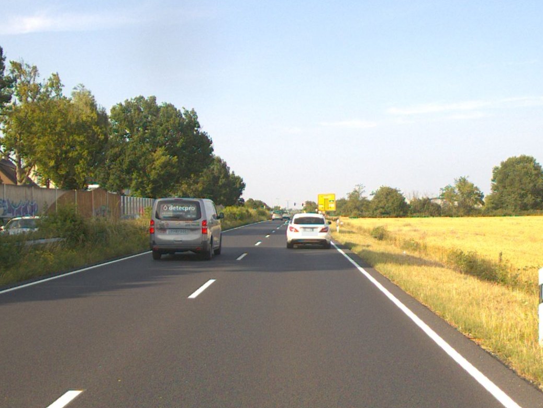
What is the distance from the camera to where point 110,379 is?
7709mm

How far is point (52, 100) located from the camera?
79.2 m

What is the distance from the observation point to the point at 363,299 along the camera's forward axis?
48.2 feet

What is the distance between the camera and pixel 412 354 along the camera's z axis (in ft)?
30.0

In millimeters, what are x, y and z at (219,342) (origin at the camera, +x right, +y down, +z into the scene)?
(-605, 1541, 9930)

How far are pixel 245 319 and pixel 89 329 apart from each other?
223 cm

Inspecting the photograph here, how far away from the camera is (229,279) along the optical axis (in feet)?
62.2

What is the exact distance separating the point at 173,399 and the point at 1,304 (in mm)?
7784

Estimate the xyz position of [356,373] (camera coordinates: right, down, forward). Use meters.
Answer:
(0.81, 1.54, 8.03)

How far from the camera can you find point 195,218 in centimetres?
2495

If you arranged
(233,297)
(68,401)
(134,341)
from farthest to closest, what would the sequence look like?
(233,297) → (134,341) → (68,401)

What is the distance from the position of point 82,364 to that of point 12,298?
6868mm

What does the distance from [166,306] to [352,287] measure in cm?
478

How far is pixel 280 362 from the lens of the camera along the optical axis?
8.60m

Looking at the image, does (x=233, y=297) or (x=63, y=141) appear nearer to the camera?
(x=233, y=297)

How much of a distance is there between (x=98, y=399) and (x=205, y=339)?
11.0 ft

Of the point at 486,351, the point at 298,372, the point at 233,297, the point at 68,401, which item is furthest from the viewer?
the point at 233,297

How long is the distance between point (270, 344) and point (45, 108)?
236 ft

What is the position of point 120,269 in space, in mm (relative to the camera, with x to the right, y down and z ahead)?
(-3889, 1614, 22083)

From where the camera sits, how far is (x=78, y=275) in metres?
19.9

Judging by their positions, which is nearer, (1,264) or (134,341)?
(134,341)

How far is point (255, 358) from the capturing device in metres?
8.82

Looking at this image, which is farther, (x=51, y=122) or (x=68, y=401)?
(x=51, y=122)
